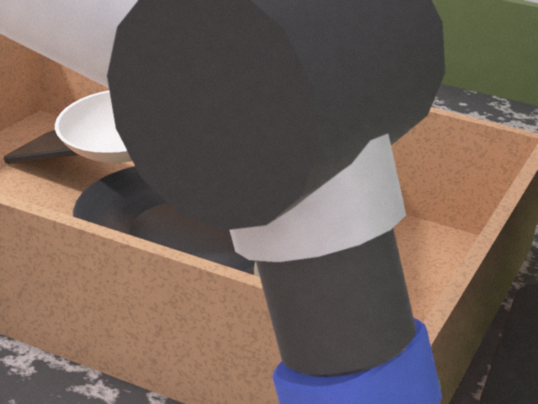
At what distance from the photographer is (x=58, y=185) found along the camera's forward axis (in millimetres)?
1084

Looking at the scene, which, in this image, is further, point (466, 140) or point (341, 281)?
point (466, 140)

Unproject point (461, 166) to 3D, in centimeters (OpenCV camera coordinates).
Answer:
(19.1, -3.5, 104.7)

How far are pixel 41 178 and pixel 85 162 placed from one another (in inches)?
2.35

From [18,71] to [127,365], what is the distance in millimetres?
503

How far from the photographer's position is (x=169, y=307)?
763 millimetres

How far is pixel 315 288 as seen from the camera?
442 mm

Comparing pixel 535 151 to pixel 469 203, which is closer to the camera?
pixel 535 151

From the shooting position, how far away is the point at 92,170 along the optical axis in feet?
3.682

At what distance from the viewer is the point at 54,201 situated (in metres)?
1.053

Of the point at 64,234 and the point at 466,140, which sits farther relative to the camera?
the point at 466,140

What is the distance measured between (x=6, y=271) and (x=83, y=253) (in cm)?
8.1

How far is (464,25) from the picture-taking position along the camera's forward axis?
141.9cm

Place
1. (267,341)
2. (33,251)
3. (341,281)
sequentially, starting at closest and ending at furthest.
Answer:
(341,281) < (267,341) < (33,251)

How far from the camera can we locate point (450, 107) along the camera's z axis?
138.7 centimetres

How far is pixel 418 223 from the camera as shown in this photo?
1.080 meters

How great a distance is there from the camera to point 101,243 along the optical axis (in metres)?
0.768

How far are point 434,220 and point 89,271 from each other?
427 mm

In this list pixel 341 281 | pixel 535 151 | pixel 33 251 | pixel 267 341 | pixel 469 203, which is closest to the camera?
pixel 341 281

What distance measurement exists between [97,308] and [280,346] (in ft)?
1.148

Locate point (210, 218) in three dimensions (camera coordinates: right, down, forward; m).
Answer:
(-0.024, 0.007, 0.426)

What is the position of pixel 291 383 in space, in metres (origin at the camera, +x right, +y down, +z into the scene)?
(0.010, 0.079, 0.462)

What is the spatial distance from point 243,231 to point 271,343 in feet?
0.999
